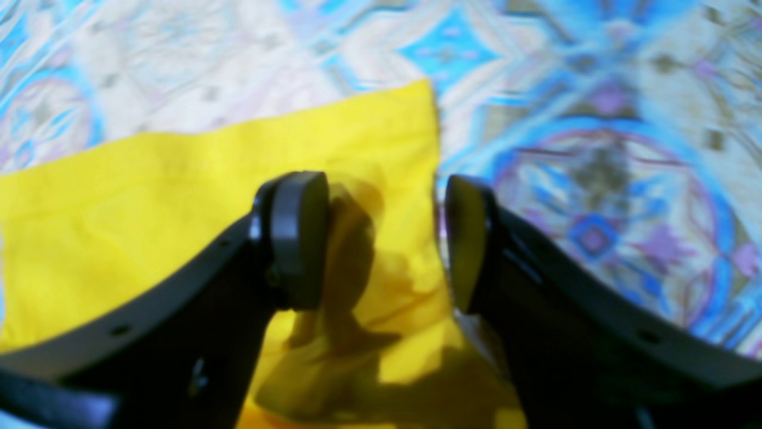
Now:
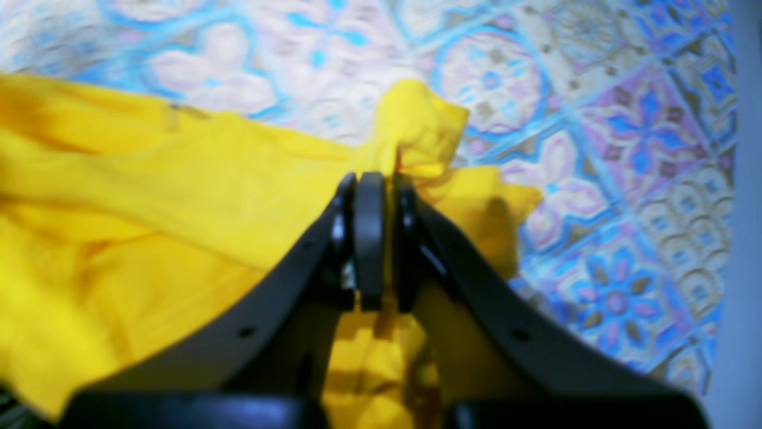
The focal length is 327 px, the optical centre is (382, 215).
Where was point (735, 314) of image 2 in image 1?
out of view
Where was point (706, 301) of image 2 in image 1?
out of view
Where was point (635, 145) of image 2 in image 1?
out of view
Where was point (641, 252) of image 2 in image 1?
out of view
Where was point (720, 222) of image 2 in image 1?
out of view
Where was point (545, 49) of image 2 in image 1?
[709, 144]
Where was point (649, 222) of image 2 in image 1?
out of view
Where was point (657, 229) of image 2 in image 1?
out of view
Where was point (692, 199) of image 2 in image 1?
out of view
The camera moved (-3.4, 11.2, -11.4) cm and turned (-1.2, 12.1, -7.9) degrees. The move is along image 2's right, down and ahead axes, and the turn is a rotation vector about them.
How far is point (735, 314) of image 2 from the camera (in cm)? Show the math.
Same point in image 1: out of view, so can't triangulate
Estimated depth ~ 23.5 cm
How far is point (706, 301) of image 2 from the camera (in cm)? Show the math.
Same point in image 1: out of view, so can't triangulate
Estimated depth ~ 23.4 cm
